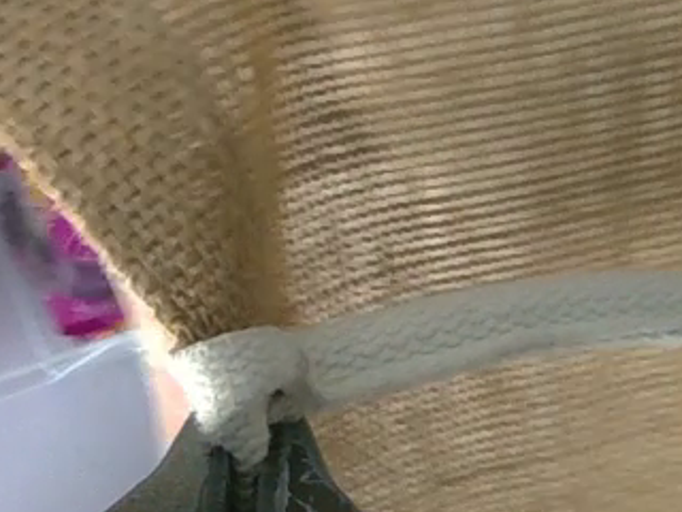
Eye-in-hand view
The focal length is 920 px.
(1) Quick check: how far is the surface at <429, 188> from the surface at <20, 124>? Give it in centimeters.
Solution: 7.6 cm
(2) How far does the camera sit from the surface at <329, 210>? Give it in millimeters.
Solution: 161 mm
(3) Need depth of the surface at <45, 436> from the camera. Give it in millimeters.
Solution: 740 mm
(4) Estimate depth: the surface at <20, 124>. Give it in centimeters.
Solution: 11.3 cm
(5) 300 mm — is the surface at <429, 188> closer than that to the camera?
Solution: yes
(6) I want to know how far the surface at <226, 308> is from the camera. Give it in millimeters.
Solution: 123 mm
